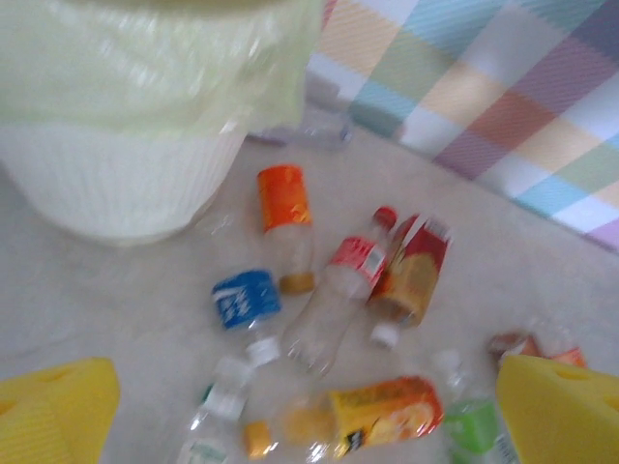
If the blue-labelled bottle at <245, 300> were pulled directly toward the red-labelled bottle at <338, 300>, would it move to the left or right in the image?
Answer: Right
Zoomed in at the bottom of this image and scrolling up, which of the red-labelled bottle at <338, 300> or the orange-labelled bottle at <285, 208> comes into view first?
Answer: The red-labelled bottle
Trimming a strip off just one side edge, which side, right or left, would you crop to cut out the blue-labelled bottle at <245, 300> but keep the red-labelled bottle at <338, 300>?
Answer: Left
